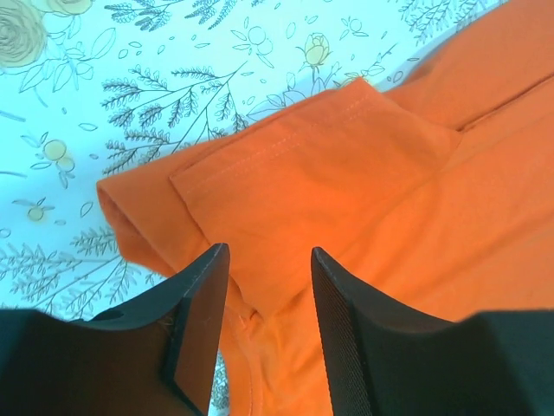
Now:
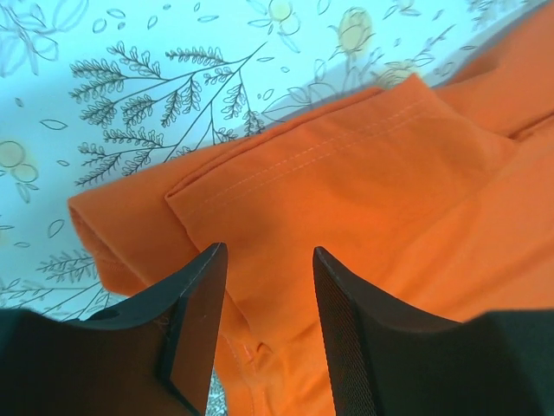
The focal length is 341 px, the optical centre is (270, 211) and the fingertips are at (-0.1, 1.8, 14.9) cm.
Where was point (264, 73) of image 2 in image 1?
[247, 84]
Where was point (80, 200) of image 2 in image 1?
[107, 181]
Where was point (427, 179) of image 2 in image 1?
[384, 165]
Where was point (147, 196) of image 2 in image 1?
[157, 179]
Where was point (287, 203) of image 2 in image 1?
[269, 184]
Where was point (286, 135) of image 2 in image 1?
[264, 129]
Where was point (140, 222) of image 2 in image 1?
[151, 198]
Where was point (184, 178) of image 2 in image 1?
[186, 163]
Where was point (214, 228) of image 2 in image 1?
[209, 204]
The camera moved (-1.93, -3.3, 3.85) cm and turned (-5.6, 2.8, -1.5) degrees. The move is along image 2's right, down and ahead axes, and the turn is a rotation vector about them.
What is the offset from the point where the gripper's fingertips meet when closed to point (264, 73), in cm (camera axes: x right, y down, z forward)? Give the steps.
Same point in image 1: (247, 84)
Lens distortion: small
With the camera's turn undone = (247, 84) rotated by (5.6, -2.8, 1.5) degrees = (233, 43)
Parallax in x = 233 - 264 = -31 px
Pixels from centre = 233 - 270 = -37 px
Depth = (focal length * move right - pixels from centre * move ahead) / parallax = (341 * (-1.93) - (-37) * 3.85) / (-31) = (-658.13 - (-142.45)) / (-31) = -515.68 / (-31) = 16.6 cm
Right of the camera = (x - centre x) * depth / focal length = (264 - 270) * 16.6 / 341 = -0.3 cm
Down from the camera = (y - centre y) * depth / focal length = (73 - 211) * 16.6 / 341 = -6.7 cm
From the fingertips = (right, down, depth) - fingertips = (-0.3, -6.7, 16.6) - (-0.1, 1.8, 14.9) = (-0.2, -8.5, 1.7) cm
Would the fingertips close on that exact spot? no
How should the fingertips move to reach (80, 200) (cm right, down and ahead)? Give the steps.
Same point in image 1: (107, 181)
Lens distortion: small
With the camera's turn undone = (107, 181) rotated by (5.6, -2.8, 1.5) degrees = (85, 141)
Parallax in y = 141 - 200 = -59 px
Pixels from centre = 141 - 211 = -70 px
Depth = (focal length * move down - pixels from centre * move ahead) / parallax = (341 * (-3.3) - (-70) * 3.85) / (-59) = (-1125.3 - (-269.5)) / (-59) = -855.8 / (-59) = 14.5 cm
Right of the camera = (x - centre x) * depth / focal length = (80 - 270) * 14.5 / 341 = -8.1 cm
Down from the camera = (y - centre y) * depth / focal length = (200 - 211) * 14.5 / 341 = -0.5 cm
From the fingertips = (right, down, depth) - fingertips = (-8.1, -0.5, 14.5) - (-0.1, 1.8, 14.9) = (-8.0, -2.3, -0.4) cm
Would the fingertips close on that exact spot? no
